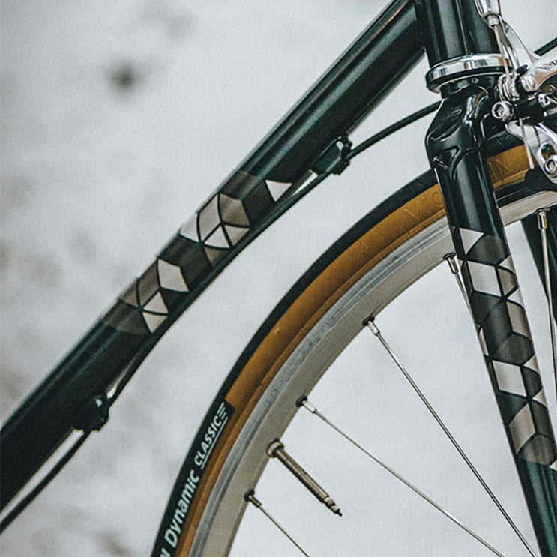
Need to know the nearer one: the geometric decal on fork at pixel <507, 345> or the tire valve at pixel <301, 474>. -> The geometric decal on fork
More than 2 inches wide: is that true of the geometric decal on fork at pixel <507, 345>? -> No
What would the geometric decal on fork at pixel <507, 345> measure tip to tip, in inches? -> About 5.1 inches
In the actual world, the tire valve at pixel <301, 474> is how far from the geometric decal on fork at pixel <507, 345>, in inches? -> About 8.4 inches
